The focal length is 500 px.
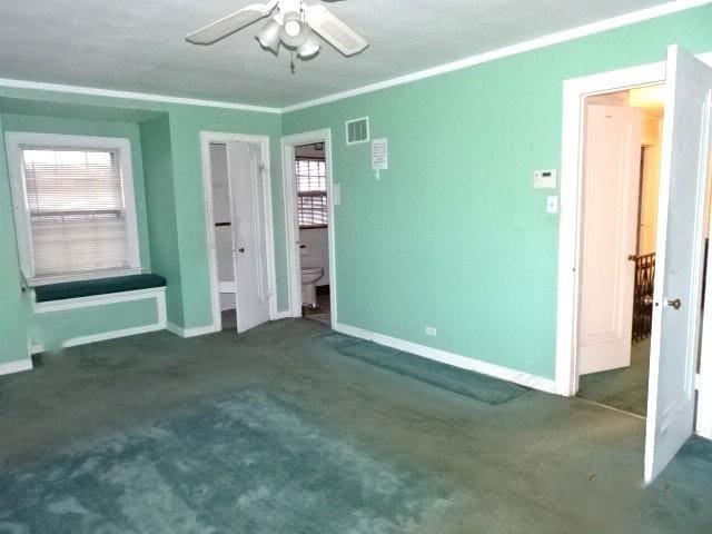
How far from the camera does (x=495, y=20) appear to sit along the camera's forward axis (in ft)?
9.25

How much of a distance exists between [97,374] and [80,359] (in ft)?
1.65

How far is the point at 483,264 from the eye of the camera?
3709 mm

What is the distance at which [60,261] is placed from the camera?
196 inches

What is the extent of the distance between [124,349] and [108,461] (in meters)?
2.19

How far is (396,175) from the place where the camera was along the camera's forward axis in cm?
427

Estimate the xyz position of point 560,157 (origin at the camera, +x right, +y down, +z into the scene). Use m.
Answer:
(1.29, -0.69, 3.18)

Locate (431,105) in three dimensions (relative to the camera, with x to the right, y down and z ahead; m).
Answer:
(0.58, -1.26, 3.91)

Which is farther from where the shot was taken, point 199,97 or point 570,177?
point 199,97

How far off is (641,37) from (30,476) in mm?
3961

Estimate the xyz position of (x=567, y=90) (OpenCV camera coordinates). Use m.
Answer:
(1.30, -1.08, 3.09)

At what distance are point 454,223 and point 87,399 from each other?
2.95 meters

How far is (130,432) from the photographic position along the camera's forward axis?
3.02 metres

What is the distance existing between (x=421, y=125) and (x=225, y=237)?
121 inches

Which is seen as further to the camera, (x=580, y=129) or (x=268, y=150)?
(x=268, y=150)

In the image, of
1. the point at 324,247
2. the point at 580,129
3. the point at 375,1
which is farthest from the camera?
the point at 324,247

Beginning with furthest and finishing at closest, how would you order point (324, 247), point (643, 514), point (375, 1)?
point (324, 247), point (375, 1), point (643, 514)

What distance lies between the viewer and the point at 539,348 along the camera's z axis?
3.45 metres

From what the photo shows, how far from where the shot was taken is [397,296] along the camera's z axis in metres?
4.43

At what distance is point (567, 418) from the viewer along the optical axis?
303 cm

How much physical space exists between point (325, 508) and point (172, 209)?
11.6ft

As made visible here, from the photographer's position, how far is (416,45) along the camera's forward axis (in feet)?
10.6

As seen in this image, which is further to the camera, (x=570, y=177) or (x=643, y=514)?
(x=570, y=177)
